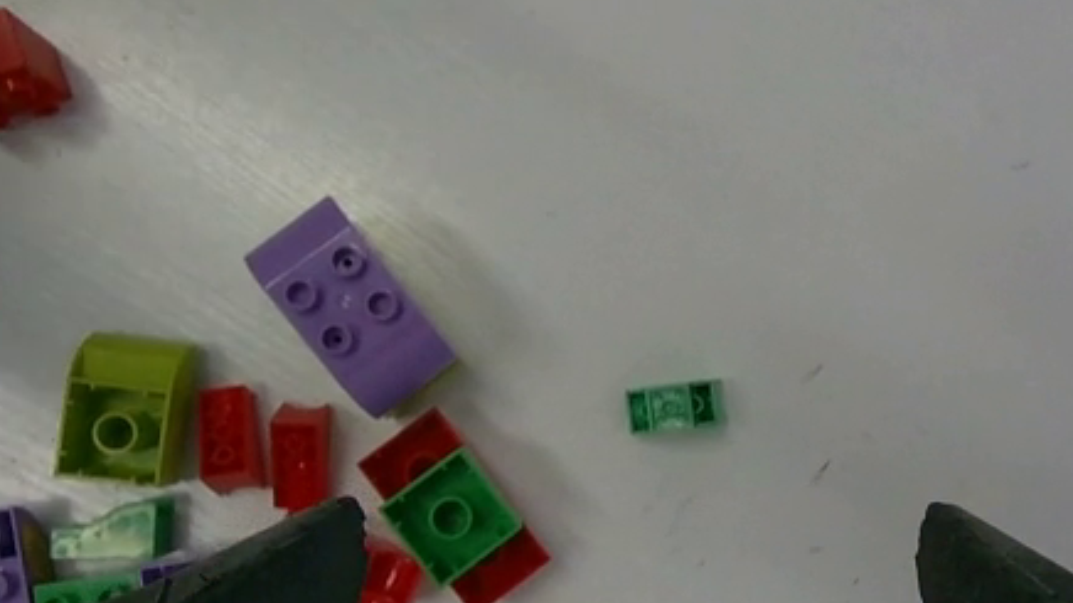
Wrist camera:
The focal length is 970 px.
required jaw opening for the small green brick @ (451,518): 1.3in
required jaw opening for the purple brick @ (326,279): 1.2in
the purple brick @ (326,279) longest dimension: 2.4in
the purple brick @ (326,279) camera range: 10.9in
